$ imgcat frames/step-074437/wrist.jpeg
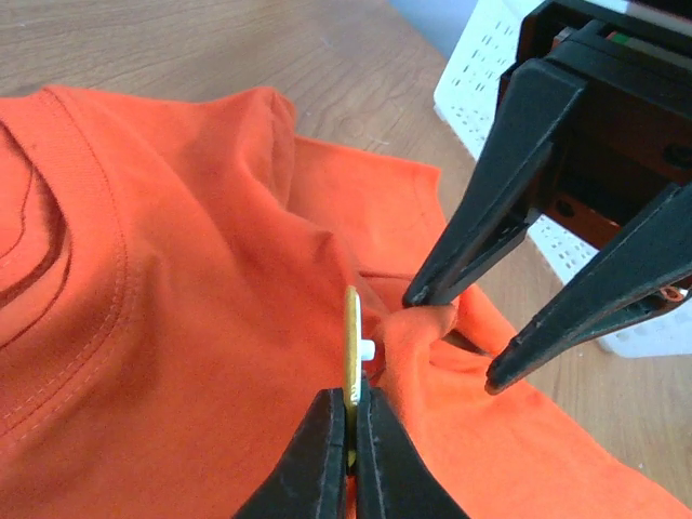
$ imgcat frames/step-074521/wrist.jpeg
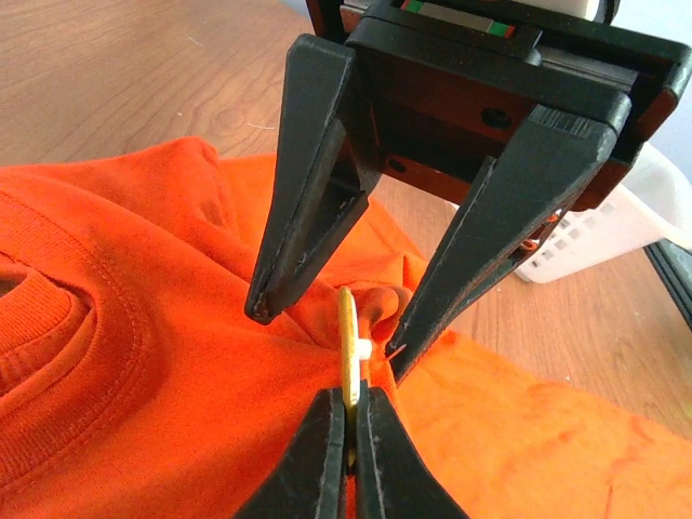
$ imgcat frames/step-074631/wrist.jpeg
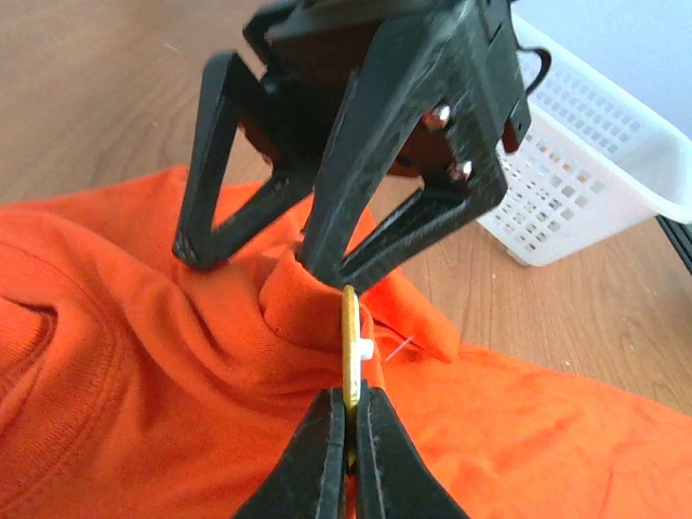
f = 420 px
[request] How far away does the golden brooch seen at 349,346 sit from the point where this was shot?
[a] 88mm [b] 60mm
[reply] [a] 88mm
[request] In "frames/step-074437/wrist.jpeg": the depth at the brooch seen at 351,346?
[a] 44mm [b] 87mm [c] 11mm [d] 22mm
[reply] [b] 87mm
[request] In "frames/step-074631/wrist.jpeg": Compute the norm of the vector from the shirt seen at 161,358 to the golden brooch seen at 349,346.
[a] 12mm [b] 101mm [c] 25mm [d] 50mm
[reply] [b] 101mm
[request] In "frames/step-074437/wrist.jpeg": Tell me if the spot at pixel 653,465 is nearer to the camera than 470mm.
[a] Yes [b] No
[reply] [a] Yes
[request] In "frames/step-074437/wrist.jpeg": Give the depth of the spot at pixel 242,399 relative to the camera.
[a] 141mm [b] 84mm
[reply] [a] 141mm
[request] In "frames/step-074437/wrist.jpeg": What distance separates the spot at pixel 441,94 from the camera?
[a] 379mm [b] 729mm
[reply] [a] 379mm
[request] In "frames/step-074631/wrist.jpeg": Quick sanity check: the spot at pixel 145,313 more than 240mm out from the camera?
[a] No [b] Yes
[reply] [a] No
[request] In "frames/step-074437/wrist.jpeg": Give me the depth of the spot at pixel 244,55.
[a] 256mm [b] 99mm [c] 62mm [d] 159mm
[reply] [a] 256mm
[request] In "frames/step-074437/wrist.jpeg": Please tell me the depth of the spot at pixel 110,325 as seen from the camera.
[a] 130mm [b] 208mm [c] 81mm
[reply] [a] 130mm
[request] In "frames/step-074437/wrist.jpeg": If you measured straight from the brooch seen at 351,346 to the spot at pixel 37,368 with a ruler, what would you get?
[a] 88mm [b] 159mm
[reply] [a] 88mm
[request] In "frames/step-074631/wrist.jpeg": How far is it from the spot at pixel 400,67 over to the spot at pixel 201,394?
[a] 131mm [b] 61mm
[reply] [a] 131mm
